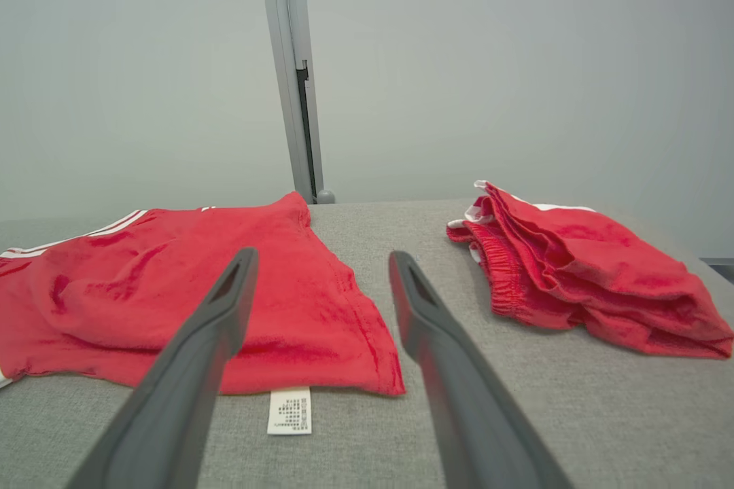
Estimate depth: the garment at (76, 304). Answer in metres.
0.238 metres

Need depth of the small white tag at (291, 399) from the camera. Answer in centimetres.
20.2 centimetres

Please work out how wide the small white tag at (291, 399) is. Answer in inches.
1.0 inches

